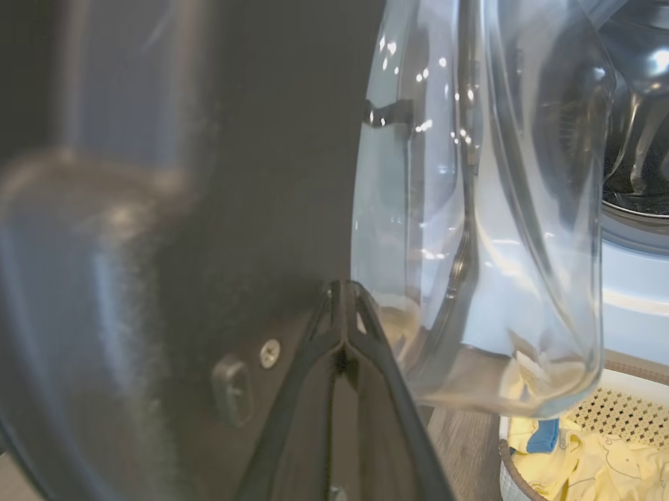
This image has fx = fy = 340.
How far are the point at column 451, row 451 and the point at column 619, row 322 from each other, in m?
roughly 0.31 m
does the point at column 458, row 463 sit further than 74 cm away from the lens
no
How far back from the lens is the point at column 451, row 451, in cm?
roughly 54 cm
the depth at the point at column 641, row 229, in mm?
roughly 391 mm
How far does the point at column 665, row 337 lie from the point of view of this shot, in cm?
roughly 42 cm
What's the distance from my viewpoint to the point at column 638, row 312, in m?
roughly 0.43 m
